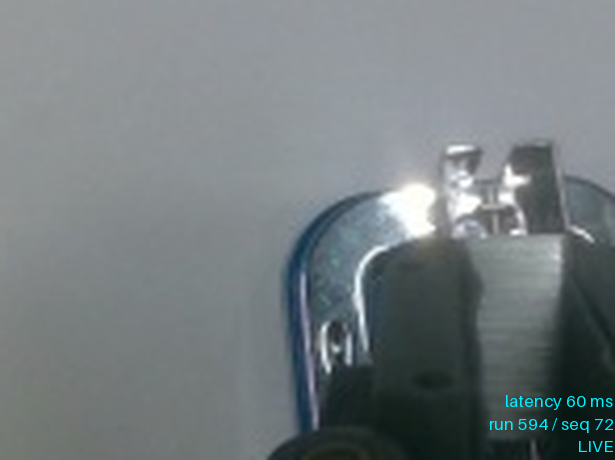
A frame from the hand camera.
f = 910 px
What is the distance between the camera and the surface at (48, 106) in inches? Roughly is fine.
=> Approx. 6in
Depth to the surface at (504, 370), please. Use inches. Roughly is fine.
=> Approx. 4in
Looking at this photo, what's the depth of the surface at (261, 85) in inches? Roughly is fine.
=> Approx. 6in
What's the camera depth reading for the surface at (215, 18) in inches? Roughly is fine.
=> Approx. 6in
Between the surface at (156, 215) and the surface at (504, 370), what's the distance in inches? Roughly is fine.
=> Approx. 3in
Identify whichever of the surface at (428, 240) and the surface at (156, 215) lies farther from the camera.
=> The surface at (156, 215)
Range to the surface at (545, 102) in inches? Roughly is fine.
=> Approx. 6in
